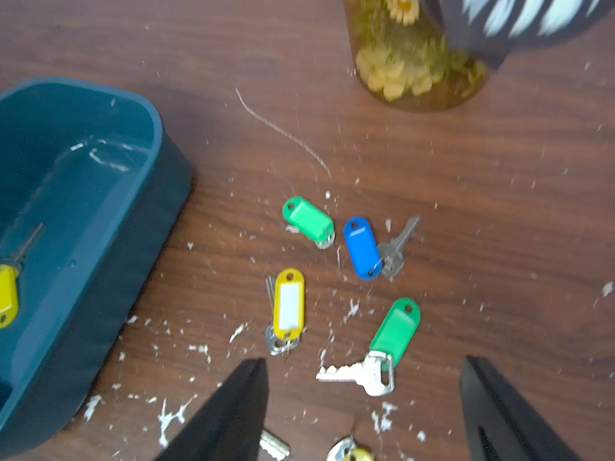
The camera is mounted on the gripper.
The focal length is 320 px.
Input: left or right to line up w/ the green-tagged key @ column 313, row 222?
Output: Left
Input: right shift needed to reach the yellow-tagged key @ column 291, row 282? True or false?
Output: False
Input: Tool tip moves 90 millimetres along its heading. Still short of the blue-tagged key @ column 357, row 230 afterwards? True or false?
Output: True
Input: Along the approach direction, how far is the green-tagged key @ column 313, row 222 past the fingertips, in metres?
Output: About 0.166 metres
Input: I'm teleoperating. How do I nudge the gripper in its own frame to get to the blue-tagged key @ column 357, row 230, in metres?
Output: 0.002 metres right, 0.053 metres down, 0.160 metres forward
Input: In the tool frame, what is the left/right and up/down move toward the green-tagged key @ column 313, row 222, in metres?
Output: 0.034 metres left, 0.049 metres down
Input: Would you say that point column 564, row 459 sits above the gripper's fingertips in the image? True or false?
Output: False
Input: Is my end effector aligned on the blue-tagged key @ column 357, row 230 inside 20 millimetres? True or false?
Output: False
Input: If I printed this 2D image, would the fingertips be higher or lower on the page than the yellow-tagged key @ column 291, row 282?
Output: Lower
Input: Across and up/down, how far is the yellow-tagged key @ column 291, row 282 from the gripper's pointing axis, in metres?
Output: 0.050 metres left, 0.081 metres down
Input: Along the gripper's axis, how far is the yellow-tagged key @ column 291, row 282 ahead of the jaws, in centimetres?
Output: About 13.3 centimetres
